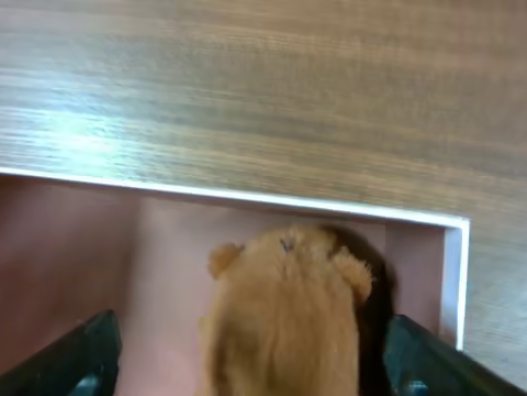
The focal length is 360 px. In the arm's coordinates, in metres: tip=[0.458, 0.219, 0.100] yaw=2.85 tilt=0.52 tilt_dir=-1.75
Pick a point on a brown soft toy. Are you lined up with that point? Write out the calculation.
Brown soft toy: pixel (295, 284)
Spot straight below the gripper: (265, 301)
Offset right in the picture ~ 0.011 m
Offset up in the picture ~ 0.005 m
Picture right, in the arm's axes = (cos(yaw), sin(yaw)) = (cos(2.85), sin(2.85)) = (-0.958, 0.287)
Picture up, in the arm's axes = (-sin(yaw), cos(yaw)) = (-0.287, -0.958)
Move = offset right * picture right + offset up * picture up = 0.011 * (-0.958, 0.287) + 0.005 * (-0.287, -0.958) = (-0.012, -0.002) m
New position = tip + move = (0.458, 0.219) + (-0.012, -0.002) = (0.446, 0.217) m
Distance to move = sqrt((-0.012)**2 + (-0.002)**2) = 0.012 m
Lined up (within 0.02 m)? 0.012 < 0.02, so yes
